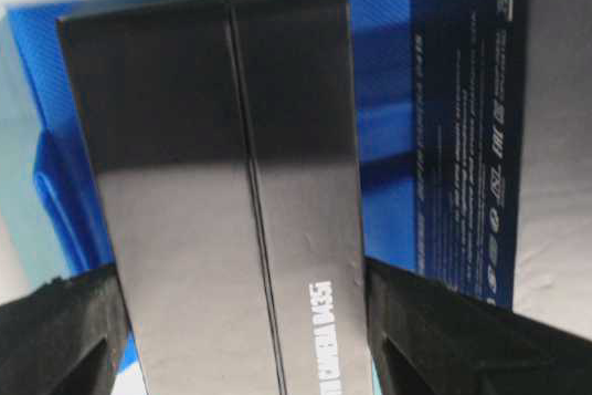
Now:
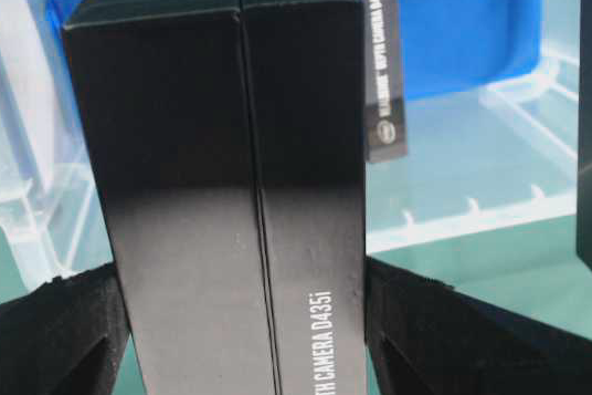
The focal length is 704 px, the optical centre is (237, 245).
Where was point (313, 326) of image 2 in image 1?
moved
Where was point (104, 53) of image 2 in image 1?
moved
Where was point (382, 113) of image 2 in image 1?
out of view
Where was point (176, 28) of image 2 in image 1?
moved
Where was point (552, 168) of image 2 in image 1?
out of view
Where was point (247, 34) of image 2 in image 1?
moved
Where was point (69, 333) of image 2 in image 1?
on the gripper
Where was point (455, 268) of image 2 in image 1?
out of view
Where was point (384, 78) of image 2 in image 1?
out of view
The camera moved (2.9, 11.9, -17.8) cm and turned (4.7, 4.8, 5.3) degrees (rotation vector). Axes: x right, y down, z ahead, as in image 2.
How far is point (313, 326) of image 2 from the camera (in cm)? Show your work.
Same point in image 1: it moved, so can't triangulate
Estimated depth ~ 15.7 cm
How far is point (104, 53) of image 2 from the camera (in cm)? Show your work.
Same point in image 1: it moved, so can't triangulate
Estimated depth ~ 12.2 cm
